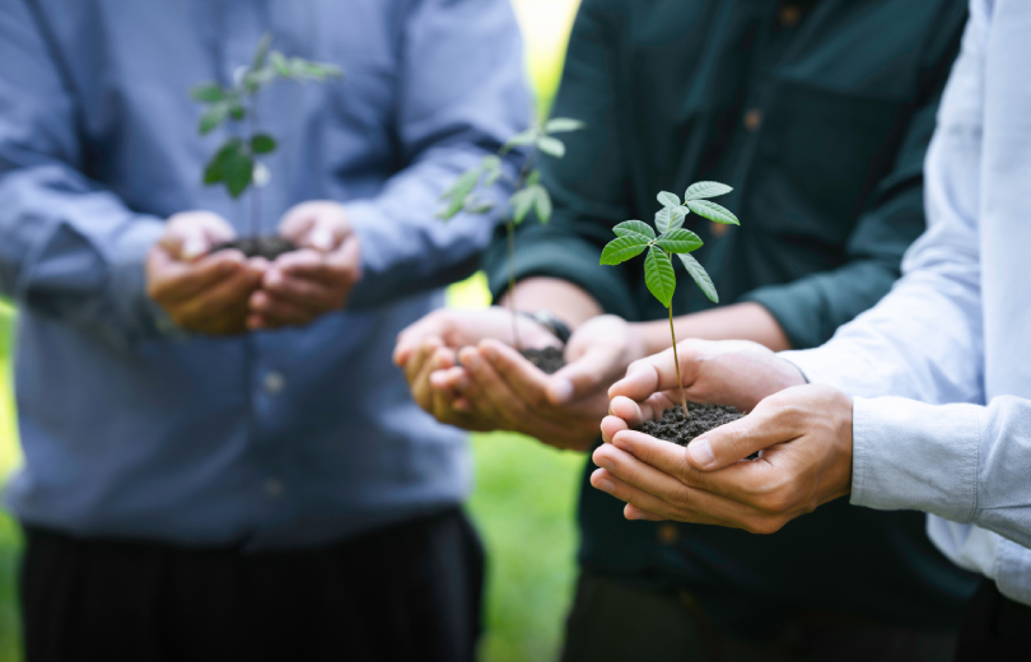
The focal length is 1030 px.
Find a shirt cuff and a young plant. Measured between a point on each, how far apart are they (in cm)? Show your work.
Shirt cuff: pixel (915, 456), depth ≈ 67.6 cm
Young plant: pixel (670, 246), depth ≈ 69.1 cm
Gap across the image ≈ 21.2 cm
Depth gap = 69.1 - 67.6 = 1.5 cm
Total distance = sqrt(gap across the image^2 + depth gap^2) = sqrt(21.2^2 + 1.5^2) = 21.3 cm
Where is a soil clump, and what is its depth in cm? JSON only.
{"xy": [690, 425], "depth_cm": 72.1}
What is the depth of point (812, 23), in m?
0.930
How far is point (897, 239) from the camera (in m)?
0.890
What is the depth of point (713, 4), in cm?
97.5
